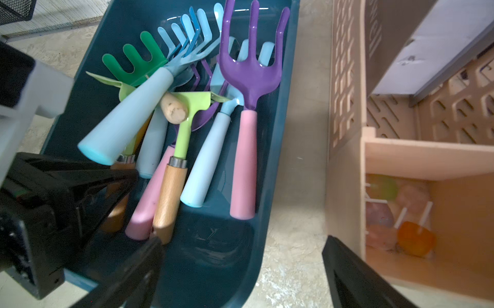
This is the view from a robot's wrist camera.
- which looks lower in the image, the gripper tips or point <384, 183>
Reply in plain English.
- In the image, the gripper tips appear lower than point <384, 183>.
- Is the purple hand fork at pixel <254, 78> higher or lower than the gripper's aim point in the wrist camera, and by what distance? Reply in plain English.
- Offset is 70 millimeters up.
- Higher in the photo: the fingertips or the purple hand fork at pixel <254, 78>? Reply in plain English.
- The purple hand fork at pixel <254, 78> is higher in the photo.
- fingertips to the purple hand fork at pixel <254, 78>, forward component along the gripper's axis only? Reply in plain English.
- Roughly 151 millimeters ahead of the tips.
